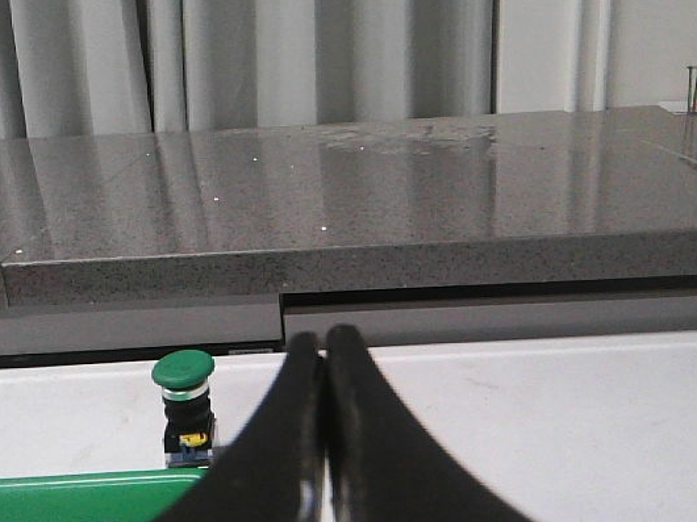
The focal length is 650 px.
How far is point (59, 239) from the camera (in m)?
0.588
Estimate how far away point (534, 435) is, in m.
0.440
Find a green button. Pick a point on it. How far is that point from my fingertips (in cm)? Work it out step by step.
Where the fingertips would meet: at (334, 379), depth ~ 11.7 cm
Green button: at (183, 368), depth ~ 40.2 cm
Forward = object depth - fingertip depth = 40.2 - 11.7 = 28.5 cm
Right of the fingertips ~ -8.6 cm
Down from the fingertips ~ 7.2 cm
Total distance = sqrt(forward**2 + right**2 + down**2) = sqrt(28.5**2 + (-8.6)**2 + 7.2**2) = 30.6 cm
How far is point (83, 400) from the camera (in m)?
0.511
